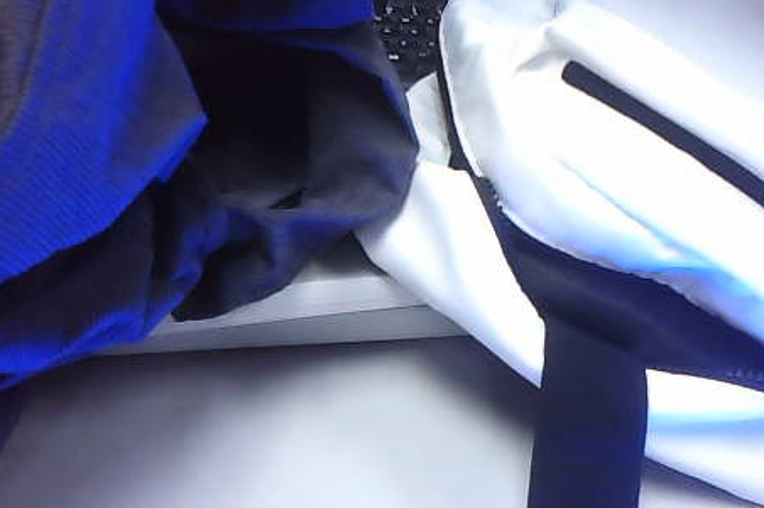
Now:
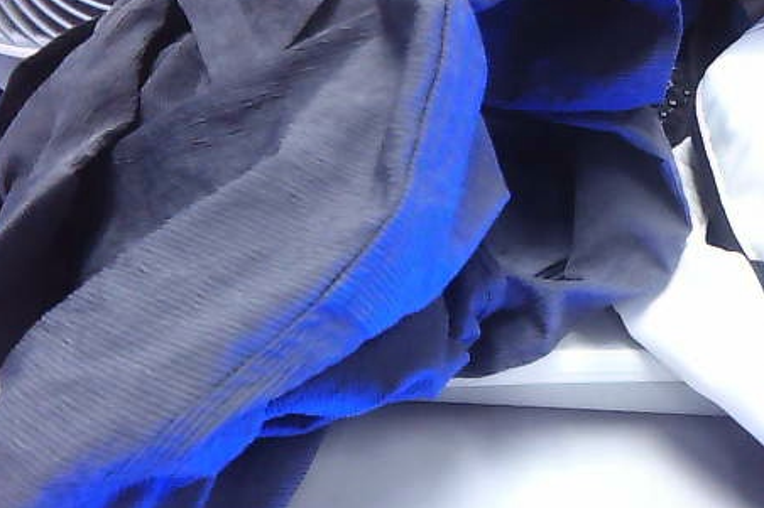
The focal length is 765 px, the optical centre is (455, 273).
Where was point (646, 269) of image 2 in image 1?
[377, 192]
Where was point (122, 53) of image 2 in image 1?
out of view
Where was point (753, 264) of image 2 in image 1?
[475, 179]
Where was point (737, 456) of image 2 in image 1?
[493, 371]
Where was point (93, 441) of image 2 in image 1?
out of view
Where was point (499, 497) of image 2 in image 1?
[249, 439]
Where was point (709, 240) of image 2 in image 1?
[445, 161]
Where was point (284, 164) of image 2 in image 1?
out of view
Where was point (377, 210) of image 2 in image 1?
out of view
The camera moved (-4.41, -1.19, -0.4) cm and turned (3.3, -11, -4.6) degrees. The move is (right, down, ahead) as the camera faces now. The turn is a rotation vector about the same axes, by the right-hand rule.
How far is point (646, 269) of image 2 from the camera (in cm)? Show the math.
In image 1: (377, 192)
Lens distortion: small
Corrected for the turn = (377, 192) rotated by (-3.3, 11, 4.6) degrees = (529, 236)
Disparity in x = 529 - 646 = -117 px
Pixels from centre = 529 - 455 = 74 px
Depth = (focal length × move right - pixels from centre × move ahead) / disparity = (765 × (-4.41) - 74 × (-0.4)) / (-117) = (-3373.65 - (-29.6)) / (-117) = -3344.05 / (-117) = 28.6 cm
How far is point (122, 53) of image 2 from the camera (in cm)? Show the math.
In image 1: out of view, so can't triangulate
Estimated depth ≈ 30.0 cm
